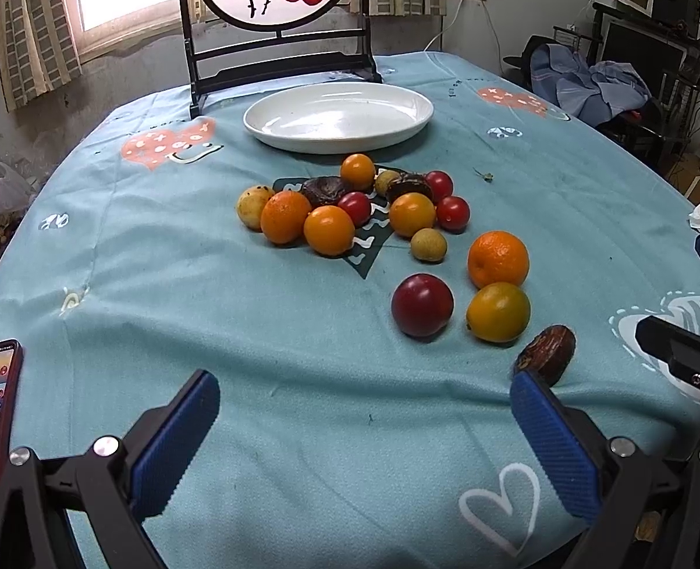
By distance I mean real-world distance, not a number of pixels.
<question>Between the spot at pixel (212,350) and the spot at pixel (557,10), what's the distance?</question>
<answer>180.2 cm</answer>
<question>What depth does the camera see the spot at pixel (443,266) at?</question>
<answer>26.6 cm</answer>
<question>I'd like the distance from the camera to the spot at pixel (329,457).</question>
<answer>16.6 cm</answer>
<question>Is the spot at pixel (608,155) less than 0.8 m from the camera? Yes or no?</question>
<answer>yes</answer>
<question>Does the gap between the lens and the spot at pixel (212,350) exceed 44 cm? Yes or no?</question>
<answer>no</answer>
